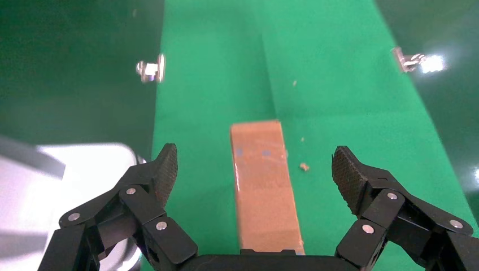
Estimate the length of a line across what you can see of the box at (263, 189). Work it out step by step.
Actual span ≈ 5.1 cm
Edges: (235, 192), (291, 187)
Apparent span = √((291 - 235)² + (192 - 187)²) = 56 px
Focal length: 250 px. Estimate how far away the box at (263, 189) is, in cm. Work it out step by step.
Distance from the camera = focal length × actual span / apparent span = 250 × 5.1 / 56 = 22.8 cm
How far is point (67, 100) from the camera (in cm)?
59.7
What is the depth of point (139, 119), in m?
0.550
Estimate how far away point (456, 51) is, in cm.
56.4
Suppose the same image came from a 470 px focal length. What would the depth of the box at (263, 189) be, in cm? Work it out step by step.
Distance from the camera = focal length × actual span / apparent span = 470 × 5.1 / 56 = 42.8 cm
